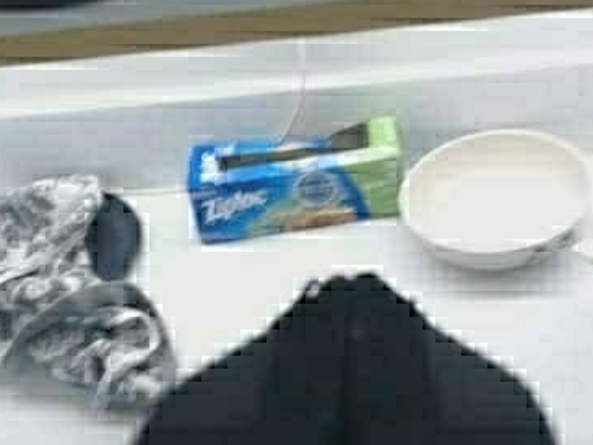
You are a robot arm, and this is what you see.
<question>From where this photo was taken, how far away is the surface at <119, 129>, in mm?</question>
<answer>It's 932mm away.</answer>
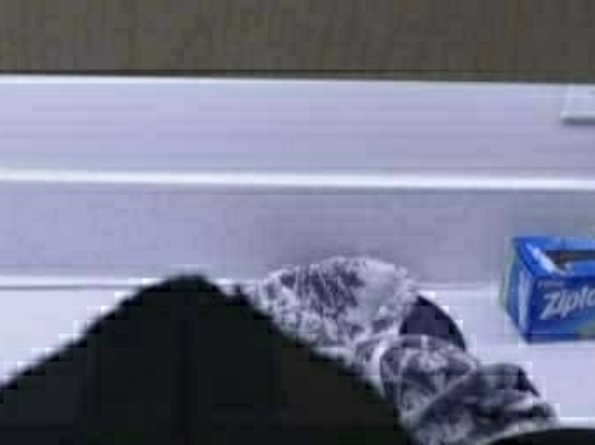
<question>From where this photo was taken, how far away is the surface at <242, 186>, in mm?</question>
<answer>It's 943mm away.</answer>
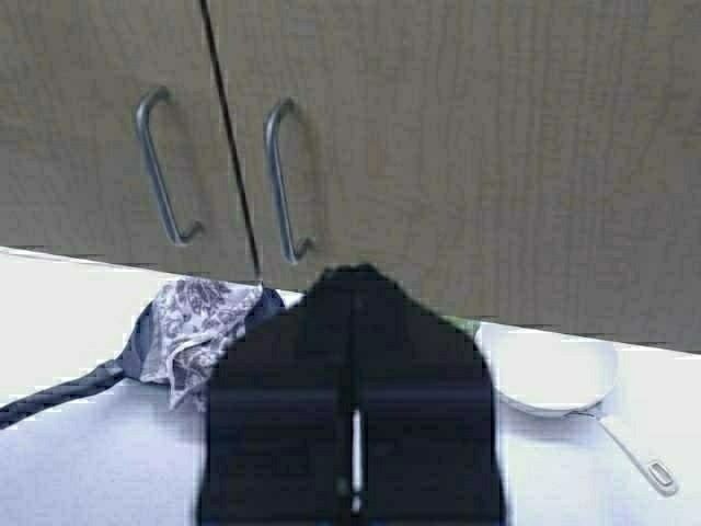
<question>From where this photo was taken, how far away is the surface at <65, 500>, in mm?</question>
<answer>It's 699mm away.</answer>
